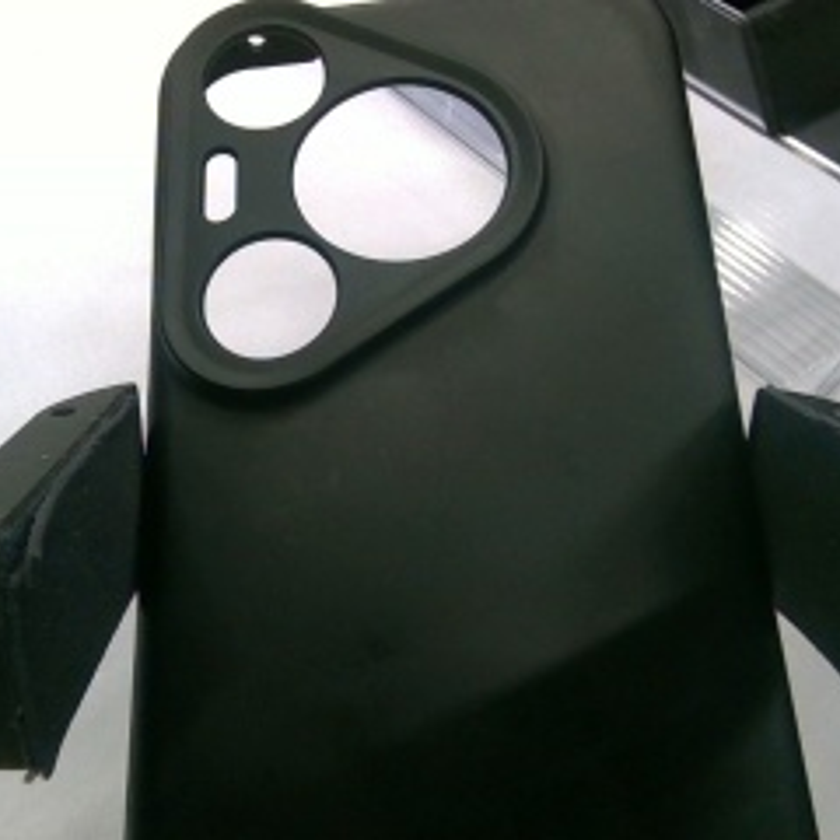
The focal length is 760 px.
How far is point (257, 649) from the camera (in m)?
0.085
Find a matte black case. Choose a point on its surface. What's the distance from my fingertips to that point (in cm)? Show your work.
Where the fingertips would meet: pixel (431, 433), depth ≈ 11.2 cm
Matte black case: pixel (460, 656), depth ≈ 8.3 cm
Forward = object depth − fingertip depth = 8.3 − 11.2 = -2.9 cm
Right of the fingertips ≈ 0.1 cm
Down from the fingertips ≈ 2.4 cm
Straight-line distance = √(forward² + right² + down²) = √((-2.9)² + 0.1² + 2.4²) = 3.8 cm
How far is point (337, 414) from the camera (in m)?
0.091
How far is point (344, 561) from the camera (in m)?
0.087
